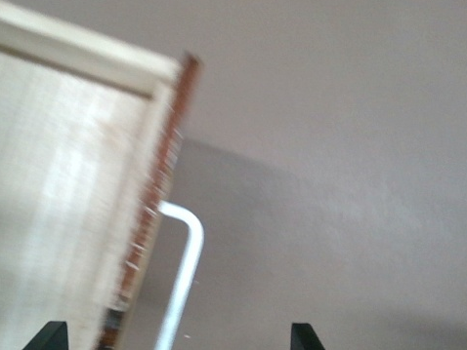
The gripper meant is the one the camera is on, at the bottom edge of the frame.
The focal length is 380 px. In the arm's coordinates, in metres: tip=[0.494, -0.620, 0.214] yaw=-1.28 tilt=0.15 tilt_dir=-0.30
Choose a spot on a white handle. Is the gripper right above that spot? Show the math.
White handle: pixel (181, 284)
Going straight down, the gripper lands at: (175, 270)
Offset right in the image: about 0.005 m
Offset up in the image: about -0.014 m
Image right, in the arm's axes = (cos(yaw), sin(yaw)) = (cos(-1.28), sin(-1.28)) = (0.287, -0.958)
Image up, in the arm's axes = (-sin(yaw), cos(yaw)) = (0.958, 0.287)
Move = offset right * image right + offset up * image up = 0.005 * (0.287, -0.958) + (-0.014) * (0.958, 0.287) = (-0.012, -0.009) m
Target = tip + move = (0.494, -0.620) + (-0.012, -0.009) = (0.482, -0.629) m
Distance to move = sqrt((-0.012)^2 + (-0.009)^2) = 0.015 m
Lined up (within 0.02 m)? 0.015 < 0.02, so yes
